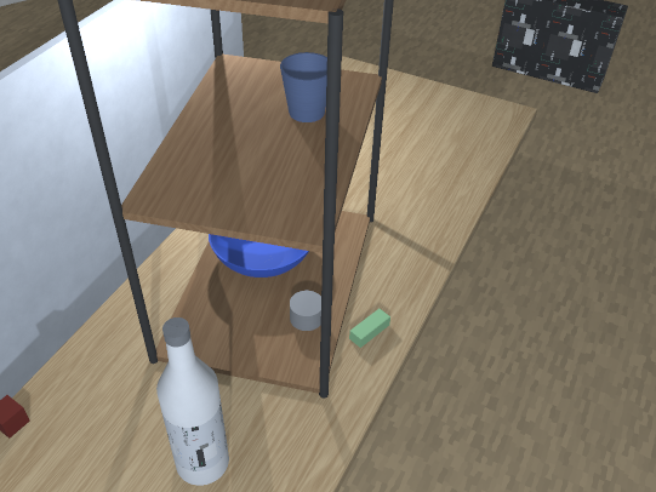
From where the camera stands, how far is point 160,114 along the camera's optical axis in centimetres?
173.8

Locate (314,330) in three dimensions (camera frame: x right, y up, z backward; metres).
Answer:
(-0.022, -0.139, -1.187)

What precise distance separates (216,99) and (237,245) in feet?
0.984

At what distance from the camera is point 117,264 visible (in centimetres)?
178.0

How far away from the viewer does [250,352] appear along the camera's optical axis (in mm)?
1152

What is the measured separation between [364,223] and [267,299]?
262mm

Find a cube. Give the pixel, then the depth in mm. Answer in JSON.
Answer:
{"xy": [7, 416], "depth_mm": 1029}

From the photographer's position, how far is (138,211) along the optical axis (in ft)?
3.045

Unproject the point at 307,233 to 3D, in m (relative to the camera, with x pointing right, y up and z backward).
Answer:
(-0.026, 0.016, -0.906)

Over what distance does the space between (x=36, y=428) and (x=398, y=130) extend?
0.968m

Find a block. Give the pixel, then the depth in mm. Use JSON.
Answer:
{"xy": [369, 327], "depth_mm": 1179}

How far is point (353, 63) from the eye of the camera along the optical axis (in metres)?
1.817

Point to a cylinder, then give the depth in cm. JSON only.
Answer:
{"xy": [306, 310], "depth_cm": 116.7}

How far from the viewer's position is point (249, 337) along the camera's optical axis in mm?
1173

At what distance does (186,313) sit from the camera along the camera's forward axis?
3.958ft

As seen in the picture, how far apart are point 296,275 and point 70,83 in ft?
1.997

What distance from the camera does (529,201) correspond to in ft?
8.061

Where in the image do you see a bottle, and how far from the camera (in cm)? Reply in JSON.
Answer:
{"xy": [192, 408], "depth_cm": 87.0}
